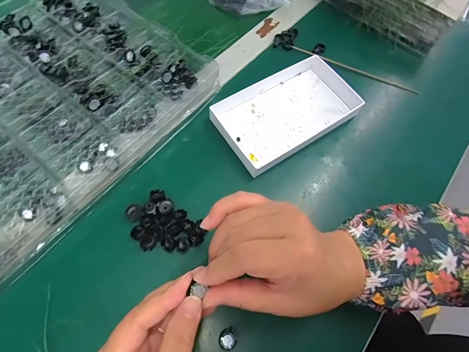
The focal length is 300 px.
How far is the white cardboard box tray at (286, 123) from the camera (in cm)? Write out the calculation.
Endpoints: (230, 146), (342, 78)
Real size ≈ 17.1 cm
Size in pixels = sqrt((342 - 230)^2 + (146 - 78)^2) = 131 px
Distance = focal length * real size / size in pixels = 300 * 17.1 / 131 = 39.2 cm
